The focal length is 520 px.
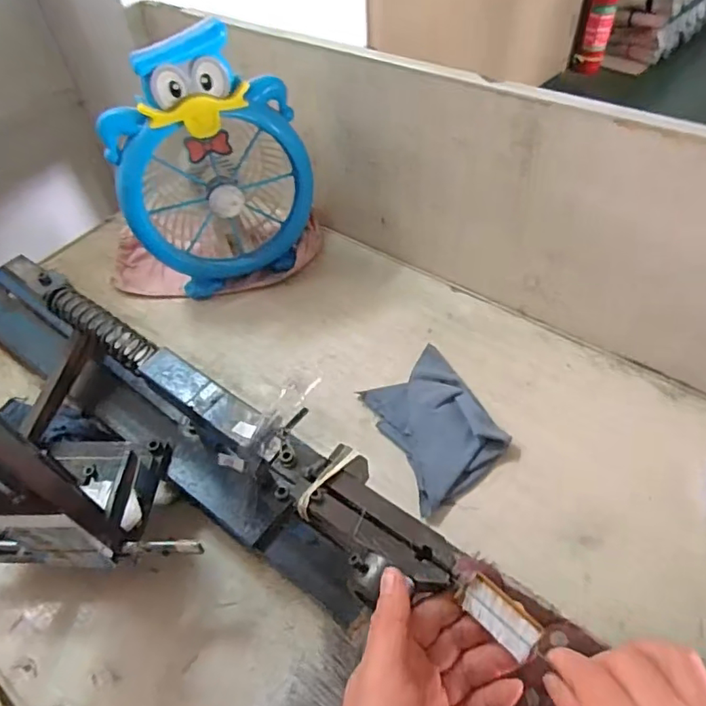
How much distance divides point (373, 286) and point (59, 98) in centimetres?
82.8

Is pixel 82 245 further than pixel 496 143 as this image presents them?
Yes

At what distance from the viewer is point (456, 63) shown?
7.028 ft

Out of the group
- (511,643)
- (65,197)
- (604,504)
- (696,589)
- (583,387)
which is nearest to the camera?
(511,643)

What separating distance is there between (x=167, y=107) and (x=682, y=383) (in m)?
0.635

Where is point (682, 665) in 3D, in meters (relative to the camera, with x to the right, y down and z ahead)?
(0.159, 0.151, 0.252)

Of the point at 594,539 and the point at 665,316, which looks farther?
the point at 665,316

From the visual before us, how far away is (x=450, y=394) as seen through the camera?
56.6 cm

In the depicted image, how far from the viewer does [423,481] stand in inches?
20.53

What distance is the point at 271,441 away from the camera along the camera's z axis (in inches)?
15.49

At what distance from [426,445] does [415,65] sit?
0.400 m

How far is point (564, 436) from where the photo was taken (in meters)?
0.557

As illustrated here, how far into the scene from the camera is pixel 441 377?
594 mm

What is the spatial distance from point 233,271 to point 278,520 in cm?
36.4

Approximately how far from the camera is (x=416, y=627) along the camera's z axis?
0.314 meters

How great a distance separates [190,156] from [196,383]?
1.031 feet

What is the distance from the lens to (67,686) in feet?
1.479

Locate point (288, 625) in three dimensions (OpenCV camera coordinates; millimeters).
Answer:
(-55, 236, 465)

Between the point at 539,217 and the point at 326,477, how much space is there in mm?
369

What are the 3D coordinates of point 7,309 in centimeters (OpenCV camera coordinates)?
(-44.4, -5.6, 68.8)

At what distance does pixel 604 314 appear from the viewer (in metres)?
0.592

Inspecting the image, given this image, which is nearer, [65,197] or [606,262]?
[606,262]

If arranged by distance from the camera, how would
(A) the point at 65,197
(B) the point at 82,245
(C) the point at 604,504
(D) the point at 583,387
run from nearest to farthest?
(C) the point at 604,504 < (D) the point at 583,387 < (B) the point at 82,245 < (A) the point at 65,197
